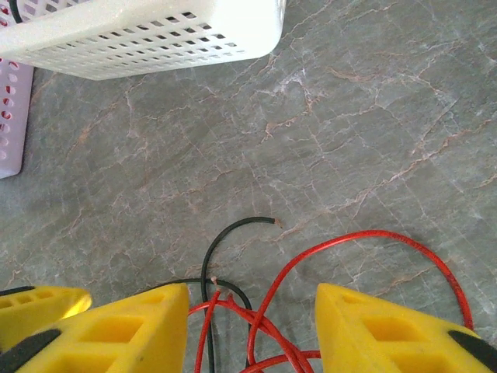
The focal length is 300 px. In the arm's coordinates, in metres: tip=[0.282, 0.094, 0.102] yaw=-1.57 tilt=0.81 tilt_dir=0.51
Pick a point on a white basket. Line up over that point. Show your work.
White basket: pixel (221, 34)
Where the gripper would land: (324, 278)
Error right in the image: about -0.037 m
Error up in the image: about 0.135 m
Image right, in the arm's axes = (cos(yaw), sin(yaw)) = (cos(-1.57), sin(-1.57)) = (0.001, -1.000)
Image up, in the arm's axes = (-sin(yaw), cos(yaw)) = (1.000, 0.001)
Move = error right * image right + error up * image up = -0.037 * (0.001, -1.000) + 0.135 * (1.000, 0.001) = (0.135, 0.037) m
Target = tip + move = (0.282, 0.094) + (0.135, 0.037) = (0.417, 0.131) m
Length of the move = sqrt(0.135^2 + 0.037^2) = 0.140 m
Already lined up (within 0.02 m)? 0.140 >= 0.02, so no
